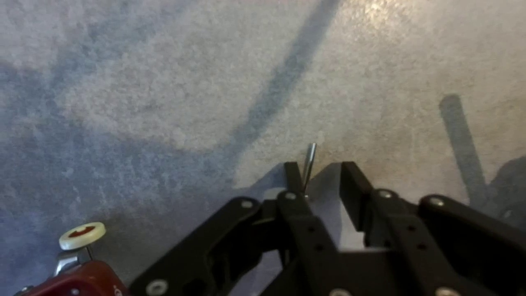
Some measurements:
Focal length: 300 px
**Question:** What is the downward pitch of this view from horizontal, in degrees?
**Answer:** 77°.

